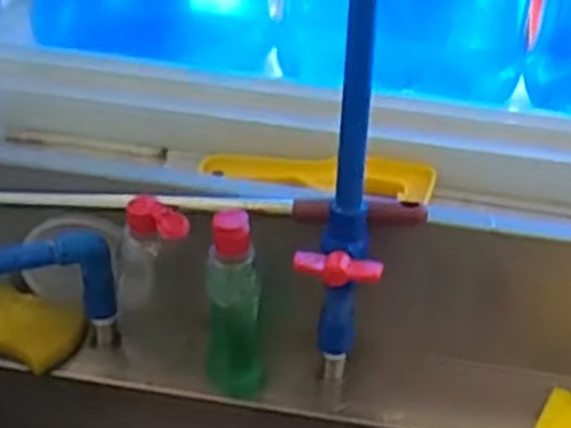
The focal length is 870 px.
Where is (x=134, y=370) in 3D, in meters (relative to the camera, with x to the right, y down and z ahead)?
(-0.132, 0.136, 0.760)

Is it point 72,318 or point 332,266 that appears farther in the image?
point 72,318

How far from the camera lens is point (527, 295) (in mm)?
731

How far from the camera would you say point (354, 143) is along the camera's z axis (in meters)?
0.62

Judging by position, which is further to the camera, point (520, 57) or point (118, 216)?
point (520, 57)

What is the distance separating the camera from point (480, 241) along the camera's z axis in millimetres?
698

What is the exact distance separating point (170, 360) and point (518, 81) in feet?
1.51

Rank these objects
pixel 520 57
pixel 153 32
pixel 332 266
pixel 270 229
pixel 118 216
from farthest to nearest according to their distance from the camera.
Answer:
1. pixel 153 32
2. pixel 520 57
3. pixel 270 229
4. pixel 118 216
5. pixel 332 266

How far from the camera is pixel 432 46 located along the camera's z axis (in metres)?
0.88

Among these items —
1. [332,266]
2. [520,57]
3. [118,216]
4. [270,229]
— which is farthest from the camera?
[520,57]

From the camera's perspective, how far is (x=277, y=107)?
2.696 ft

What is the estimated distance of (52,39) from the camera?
931 millimetres

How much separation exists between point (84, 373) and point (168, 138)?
0.740ft

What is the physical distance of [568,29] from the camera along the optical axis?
910 millimetres

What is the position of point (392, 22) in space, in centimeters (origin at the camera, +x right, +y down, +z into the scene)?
(10.7, -19.0, 86.9)

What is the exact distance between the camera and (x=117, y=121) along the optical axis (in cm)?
81.0

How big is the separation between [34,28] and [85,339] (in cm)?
34.8

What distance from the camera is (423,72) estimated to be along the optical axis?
0.90 meters

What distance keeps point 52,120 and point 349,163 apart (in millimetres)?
307

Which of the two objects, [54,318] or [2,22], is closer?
[54,318]

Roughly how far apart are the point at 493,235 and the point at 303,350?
0.22 metres

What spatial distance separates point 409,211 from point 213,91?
25.9 centimetres

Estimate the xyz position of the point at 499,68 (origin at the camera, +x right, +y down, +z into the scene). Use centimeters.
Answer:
(22.0, -14.9, 88.7)
